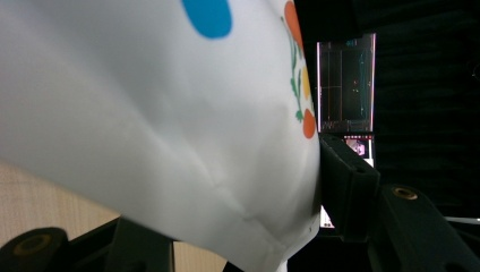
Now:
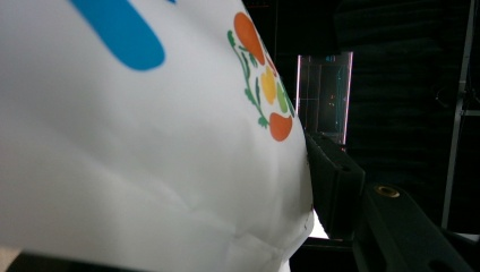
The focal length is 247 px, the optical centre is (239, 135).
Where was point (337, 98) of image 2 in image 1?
[361, 83]
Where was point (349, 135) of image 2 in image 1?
[376, 121]
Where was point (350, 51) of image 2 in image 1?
[372, 33]
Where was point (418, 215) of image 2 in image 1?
on the gripper
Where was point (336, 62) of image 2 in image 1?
[358, 46]
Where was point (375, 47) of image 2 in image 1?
[399, 26]
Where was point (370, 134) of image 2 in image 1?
[399, 119]
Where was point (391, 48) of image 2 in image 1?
[417, 25]
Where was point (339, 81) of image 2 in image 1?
[361, 65]
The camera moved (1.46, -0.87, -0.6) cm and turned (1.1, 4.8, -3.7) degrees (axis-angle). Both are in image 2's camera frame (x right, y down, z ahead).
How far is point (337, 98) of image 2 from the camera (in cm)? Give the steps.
In image 1: (361, 83)
Lens distortion: small
Without the rotation = (361, 83) rotated by (-1.1, -4.8, 3.7) degrees = (339, 97)
Disparity in x = 339 − 337 = 2 px, too small to triangulate
Depth ≈ 243.2 cm
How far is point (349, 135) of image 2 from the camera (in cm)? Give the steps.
In image 1: (376, 121)
Lens distortion: small
Without the rotation = (376, 121) rotated by (-1.1, -4.8, 3.7) degrees = (350, 134)
Disparity in x = 350 − 349 = 1 px, too small to triangulate
Depth ≈ 251.8 cm
